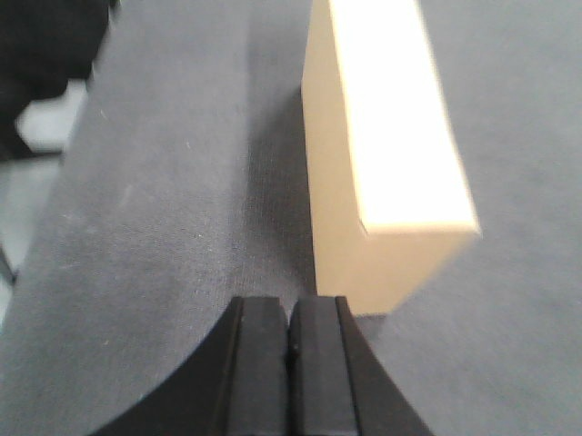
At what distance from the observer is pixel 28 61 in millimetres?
785

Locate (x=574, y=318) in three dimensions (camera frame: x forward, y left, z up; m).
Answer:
(0.361, -0.235, -0.097)

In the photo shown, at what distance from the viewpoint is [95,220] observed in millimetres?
353

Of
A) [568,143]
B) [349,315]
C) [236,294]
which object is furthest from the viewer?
[568,143]

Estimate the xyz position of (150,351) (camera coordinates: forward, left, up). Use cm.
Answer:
(31.1, 9.0, -10.6)

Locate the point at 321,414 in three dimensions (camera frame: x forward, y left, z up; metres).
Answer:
(0.073, -0.006, -0.035)

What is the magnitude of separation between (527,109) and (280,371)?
476 mm

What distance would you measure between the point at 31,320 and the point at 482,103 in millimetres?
448

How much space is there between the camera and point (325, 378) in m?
0.081

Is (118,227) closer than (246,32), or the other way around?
(118,227)

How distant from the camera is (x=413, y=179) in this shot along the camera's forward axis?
215 mm

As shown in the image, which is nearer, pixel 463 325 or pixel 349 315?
pixel 349 315

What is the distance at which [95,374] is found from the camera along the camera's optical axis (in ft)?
0.986

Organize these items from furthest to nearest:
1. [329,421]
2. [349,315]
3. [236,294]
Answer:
[236,294], [349,315], [329,421]

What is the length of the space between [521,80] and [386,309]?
0.319 metres

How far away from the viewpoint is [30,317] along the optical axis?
12.38 inches

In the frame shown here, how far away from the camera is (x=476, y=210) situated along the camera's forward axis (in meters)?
0.398

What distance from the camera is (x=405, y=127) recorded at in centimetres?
23.2

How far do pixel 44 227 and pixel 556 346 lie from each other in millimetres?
407

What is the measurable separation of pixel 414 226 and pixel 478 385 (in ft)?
0.633

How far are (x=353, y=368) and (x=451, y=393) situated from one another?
28.3cm

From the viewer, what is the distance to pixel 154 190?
0.371m

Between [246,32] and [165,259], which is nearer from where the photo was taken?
[165,259]
